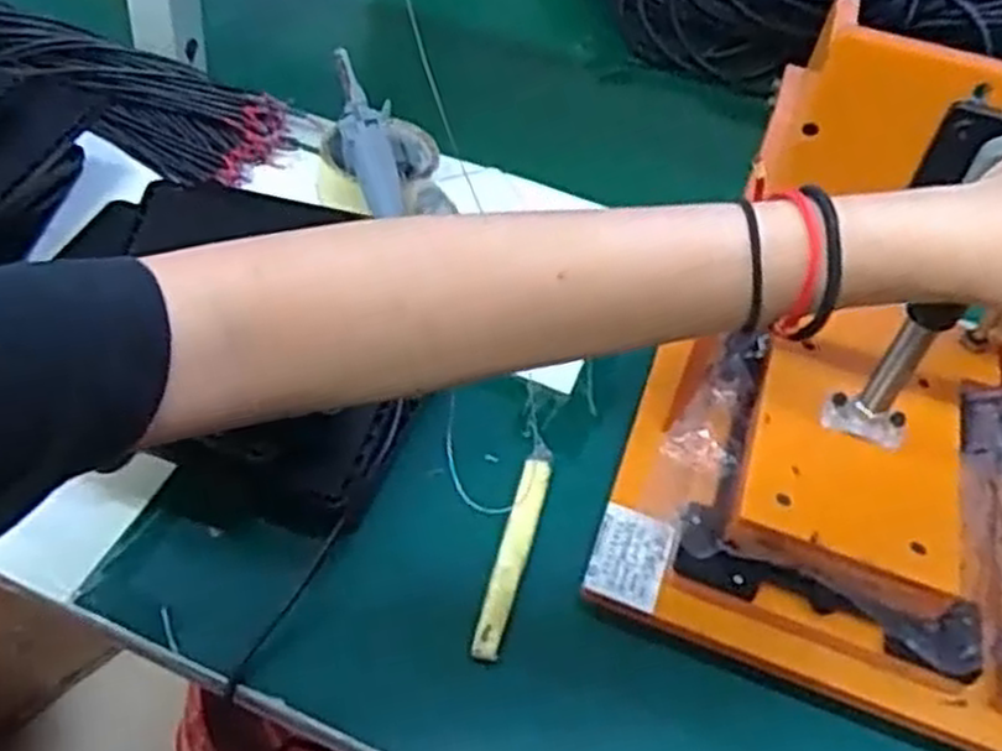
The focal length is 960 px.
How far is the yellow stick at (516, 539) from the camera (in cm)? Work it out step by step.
Opposite edges: (544, 446), (480, 663)
Physical size ≈ 12.2 cm
Size in pixels = √((544 − 480)² + (663 − 446)²) = 226 px
Distance from the camera = focal length × physical size ÷ size in pixels = 960 × 12.2 ÷ 226 = 51.8 cm
